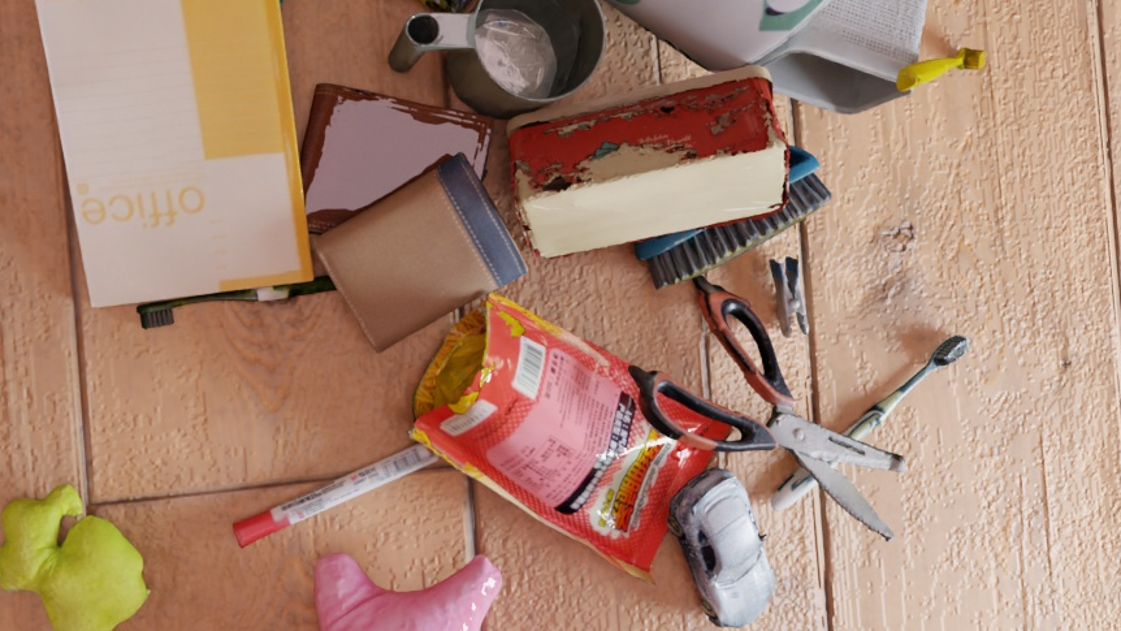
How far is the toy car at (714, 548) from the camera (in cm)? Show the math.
Opposite edges: (693, 478), (752, 621)
Physical size across the line of sight ≈ 10.4 cm
Size in the image = sqrt((752 - 693)^2 + (621 - 478)^2) = 155 px
Focal length ≈ 1190 px
Distance = focal length * physical size / size in the image = 1190 * 10.4 / 155 = 79.8 cm
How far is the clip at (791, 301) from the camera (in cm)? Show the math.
Opposite edges: (775, 259), (789, 337)
Physical size across the line of sight ≈ 5.5 cm
Size in the image = sqrt((789 - 775)^2 + (337 - 259)^2) = 79 px
Distance = focal length * physical size / size in the image = 1190 * 5.5 / 79 = 82.8 cm
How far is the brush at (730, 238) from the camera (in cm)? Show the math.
Opposite edges: (649, 271), (819, 165)
Physical size across the line of sight ≈ 13.6 cm
Size in the image = sqrt((819 - 649)^2 + (271 - 165)^2) = 200 px
Distance = focal length * physical size / size in the image = 1190 * 13.6 / 200 = 80.9 cm
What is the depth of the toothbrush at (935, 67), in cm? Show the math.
Opposite edges: (895, 81), (986, 54)
Physical size across the line of sight ≈ 6.3 cm
Size in the image = sqrt((986 - 895)^2 + (81 - 54)^2) = 95 px
Distance = focal length * physical size / size in the image = 1190 * 6.3 / 95 = 78.9 cm
